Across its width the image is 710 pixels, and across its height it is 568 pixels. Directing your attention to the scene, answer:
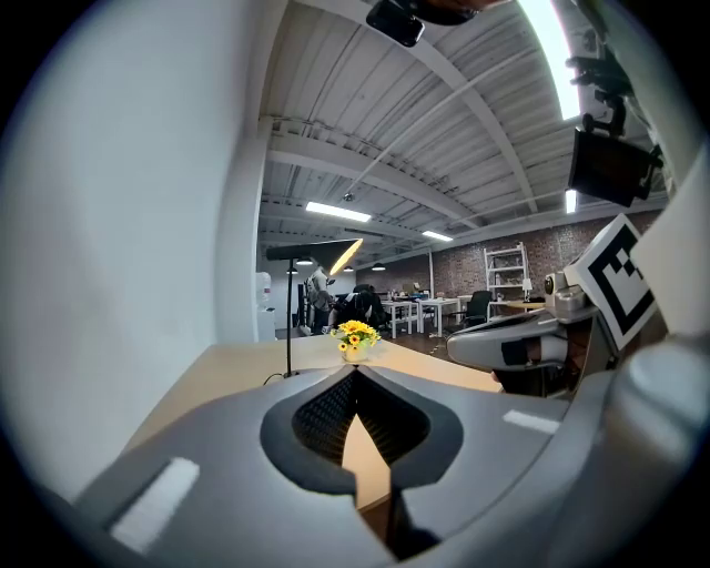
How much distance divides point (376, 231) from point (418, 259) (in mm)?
1761

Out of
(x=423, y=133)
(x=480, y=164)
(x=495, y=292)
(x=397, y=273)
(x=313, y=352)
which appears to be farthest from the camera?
(x=397, y=273)

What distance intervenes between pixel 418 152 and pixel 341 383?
286.8 centimetres

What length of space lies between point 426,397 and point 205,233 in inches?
45.31

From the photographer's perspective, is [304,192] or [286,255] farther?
[304,192]

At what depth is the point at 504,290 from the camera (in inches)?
134.38

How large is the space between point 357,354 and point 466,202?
417.2 centimetres

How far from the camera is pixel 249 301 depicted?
1.13 meters

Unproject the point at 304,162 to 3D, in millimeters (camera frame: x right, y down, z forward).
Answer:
(-611, -1472, 1738)

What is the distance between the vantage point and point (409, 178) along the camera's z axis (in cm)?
248.1

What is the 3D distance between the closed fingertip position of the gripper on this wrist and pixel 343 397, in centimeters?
3.2

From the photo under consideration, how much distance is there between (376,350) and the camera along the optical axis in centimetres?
80.2

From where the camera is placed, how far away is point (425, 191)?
266.6 centimetres

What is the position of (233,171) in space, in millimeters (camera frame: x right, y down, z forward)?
(-1026, -946, 1075)

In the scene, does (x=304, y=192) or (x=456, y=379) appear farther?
(x=304, y=192)

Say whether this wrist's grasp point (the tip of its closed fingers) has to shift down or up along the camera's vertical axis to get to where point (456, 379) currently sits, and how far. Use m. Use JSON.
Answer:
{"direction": "down", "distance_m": 0.260}

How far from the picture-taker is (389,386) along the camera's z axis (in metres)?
0.08

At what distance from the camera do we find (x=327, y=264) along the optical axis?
48.1cm

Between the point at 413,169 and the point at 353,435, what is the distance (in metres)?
3.16

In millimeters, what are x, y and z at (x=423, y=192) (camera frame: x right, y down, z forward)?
(1217, -1600, 2625)

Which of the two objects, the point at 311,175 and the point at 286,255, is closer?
the point at 286,255

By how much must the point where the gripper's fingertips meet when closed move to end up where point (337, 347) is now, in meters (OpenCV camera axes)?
(-0.096, 0.292, 0.735)

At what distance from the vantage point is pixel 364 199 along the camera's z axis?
3.22 metres

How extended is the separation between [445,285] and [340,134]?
15.442 feet

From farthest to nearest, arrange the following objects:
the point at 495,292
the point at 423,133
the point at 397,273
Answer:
the point at 397,273, the point at 495,292, the point at 423,133

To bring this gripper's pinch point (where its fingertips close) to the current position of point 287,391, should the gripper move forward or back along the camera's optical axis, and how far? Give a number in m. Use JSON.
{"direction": "back", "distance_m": 0.043}

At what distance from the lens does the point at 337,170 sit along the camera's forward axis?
1935 millimetres
